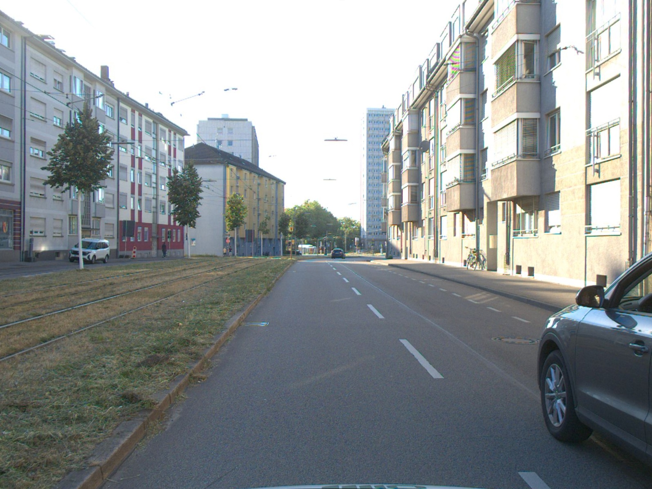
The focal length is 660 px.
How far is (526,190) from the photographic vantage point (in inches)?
949

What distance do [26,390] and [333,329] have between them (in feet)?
19.3

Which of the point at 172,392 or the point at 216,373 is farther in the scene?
the point at 216,373

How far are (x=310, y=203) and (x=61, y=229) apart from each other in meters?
28.6

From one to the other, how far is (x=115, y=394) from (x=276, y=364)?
2.67 metres

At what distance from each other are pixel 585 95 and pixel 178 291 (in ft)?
44.9

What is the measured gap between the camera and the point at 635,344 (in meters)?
3.97

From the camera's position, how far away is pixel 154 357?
7.29 metres

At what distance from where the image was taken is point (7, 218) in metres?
46.1

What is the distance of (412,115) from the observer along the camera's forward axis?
52.7 metres

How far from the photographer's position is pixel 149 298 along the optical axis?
1713cm

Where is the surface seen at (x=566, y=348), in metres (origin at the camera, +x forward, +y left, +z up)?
(4.97, -1.83, -0.75)

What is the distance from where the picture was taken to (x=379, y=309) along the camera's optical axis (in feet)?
49.4

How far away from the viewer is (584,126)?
20.1 m

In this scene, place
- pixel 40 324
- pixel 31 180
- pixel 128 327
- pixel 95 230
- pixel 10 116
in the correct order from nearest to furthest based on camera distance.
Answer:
pixel 128 327 → pixel 40 324 → pixel 10 116 → pixel 31 180 → pixel 95 230

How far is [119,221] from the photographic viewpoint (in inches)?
2604

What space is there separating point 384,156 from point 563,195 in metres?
57.1

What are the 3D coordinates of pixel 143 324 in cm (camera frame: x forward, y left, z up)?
(1157, 319, -134)

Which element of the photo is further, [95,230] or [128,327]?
[95,230]

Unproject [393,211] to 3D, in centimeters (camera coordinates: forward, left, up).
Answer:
(6300, -653, 305)

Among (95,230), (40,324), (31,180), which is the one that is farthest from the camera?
(95,230)

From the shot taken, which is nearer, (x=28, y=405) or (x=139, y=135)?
(x=28, y=405)

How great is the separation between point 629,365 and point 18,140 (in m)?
48.6
